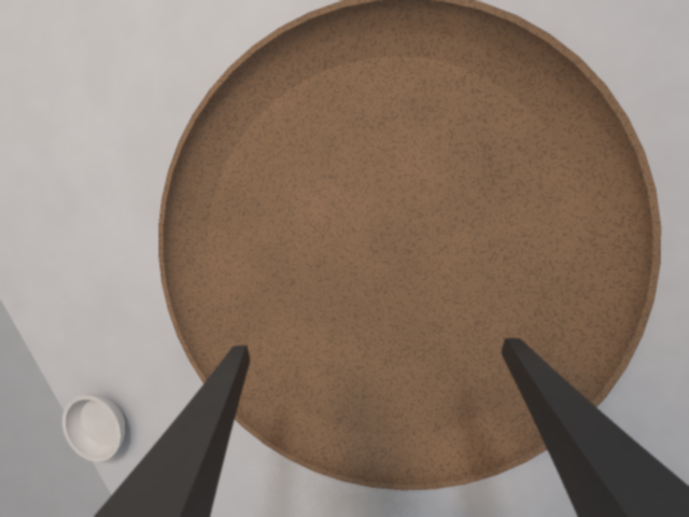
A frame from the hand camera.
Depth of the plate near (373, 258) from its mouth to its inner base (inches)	0.7
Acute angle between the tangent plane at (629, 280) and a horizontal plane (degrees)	45
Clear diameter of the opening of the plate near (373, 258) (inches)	10.3
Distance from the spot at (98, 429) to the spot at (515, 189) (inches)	13.2
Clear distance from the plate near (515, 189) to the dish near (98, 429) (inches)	3.5
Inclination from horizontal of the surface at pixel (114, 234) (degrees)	0
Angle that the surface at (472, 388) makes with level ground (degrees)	0
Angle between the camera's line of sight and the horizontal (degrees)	77
